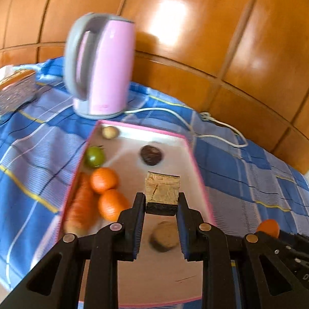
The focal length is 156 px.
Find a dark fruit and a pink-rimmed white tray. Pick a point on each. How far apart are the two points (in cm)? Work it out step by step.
Dark fruit: at (151, 155), depth ≈ 26.7 cm
Pink-rimmed white tray: at (194, 162), depth ≈ 27.7 cm
Offset in the image plane ≈ 7.7 cm
Depth offset = 27.7 − 26.7 = 1.0 cm
Distance = √(offset in the image plane² + depth offset²) = √(7.7² + 1.0²) = 7.8 cm
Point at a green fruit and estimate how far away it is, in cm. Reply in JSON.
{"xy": [95, 156], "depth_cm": 22.0}
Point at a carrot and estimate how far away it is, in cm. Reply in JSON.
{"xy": [81, 208], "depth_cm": 15.4}
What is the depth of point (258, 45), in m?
0.340
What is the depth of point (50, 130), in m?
0.269
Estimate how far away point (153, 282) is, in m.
0.134
